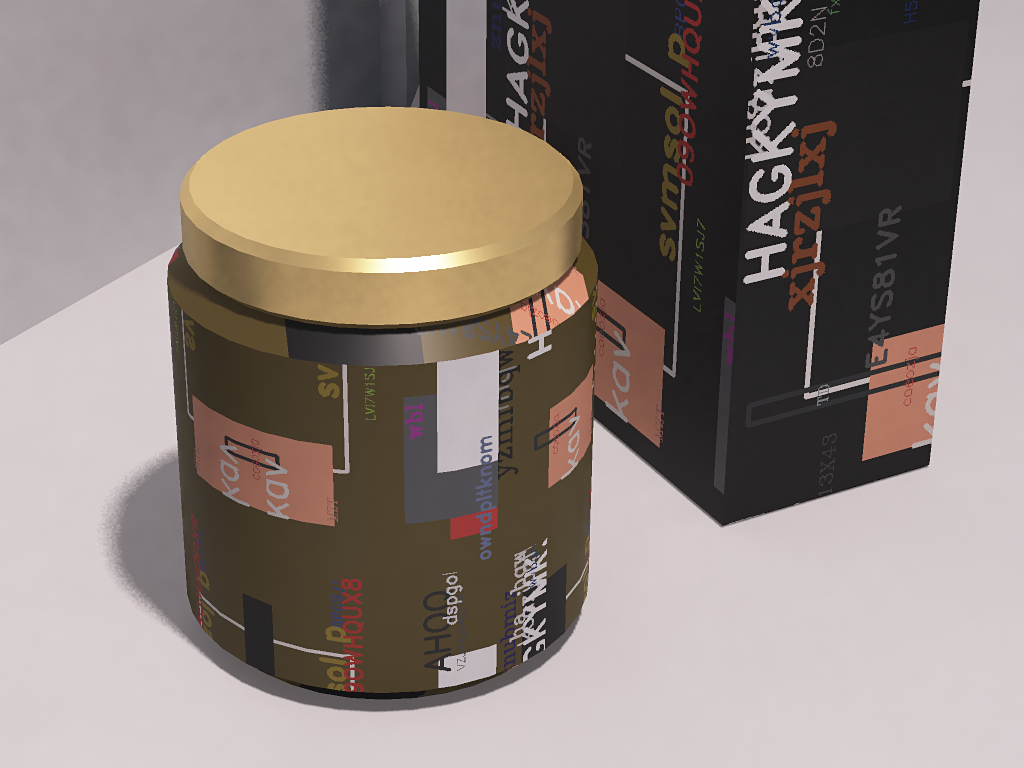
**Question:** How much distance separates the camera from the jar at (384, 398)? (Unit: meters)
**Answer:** 0.457

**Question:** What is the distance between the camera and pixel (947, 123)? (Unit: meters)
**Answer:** 0.541

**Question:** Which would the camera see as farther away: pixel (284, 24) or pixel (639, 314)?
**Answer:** pixel (284, 24)

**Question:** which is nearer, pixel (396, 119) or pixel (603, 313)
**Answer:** pixel (396, 119)

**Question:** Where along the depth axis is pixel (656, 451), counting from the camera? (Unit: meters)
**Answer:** 0.580

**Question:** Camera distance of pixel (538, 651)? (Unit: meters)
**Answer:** 0.503

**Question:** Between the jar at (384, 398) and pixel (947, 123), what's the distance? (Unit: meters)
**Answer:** 0.162

